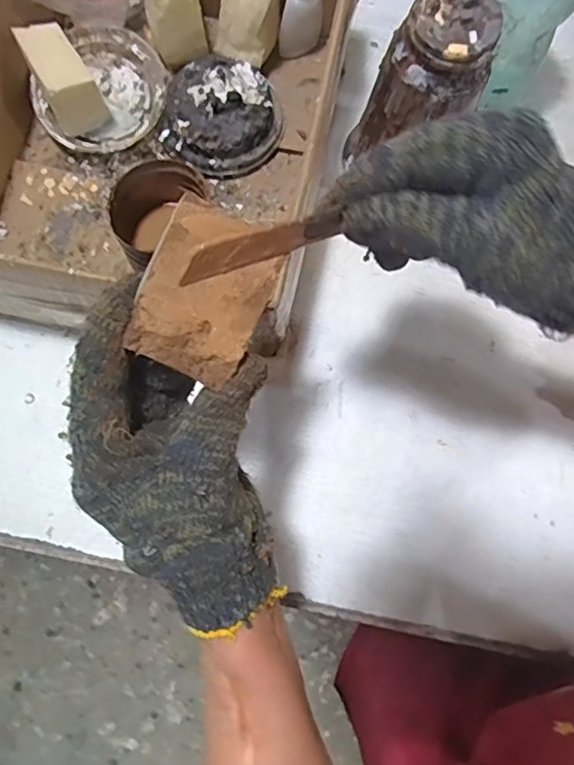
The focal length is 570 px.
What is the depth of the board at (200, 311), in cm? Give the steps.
Endpoints: (239, 218), (169, 367)
Actual span ≈ 6.9 cm
Apparent span = √((239 - 169)² + (367 - 218)²) = 165 px
Distance = focal length × actual span / apparent span = 570 × 6.9 / 165 = 23.8 cm
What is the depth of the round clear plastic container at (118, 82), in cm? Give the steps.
Endpoints: (29, 79), (169, 79)
Actual span ≈ 11.5 cm
Apparent span = 169 - 29 = 140 px
Distance = focal length × actual span / apparent span = 570 × 11.5 / 140 = 46.8 cm
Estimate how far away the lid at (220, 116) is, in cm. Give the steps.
Endpoints: (217, 54), (217, 179)
Actual span ≈ 10.2 cm
Apparent span = 179 - 54 = 125 px
Distance = focal length × actual span / apparent span = 570 × 10.2 / 125 = 46.5 cm
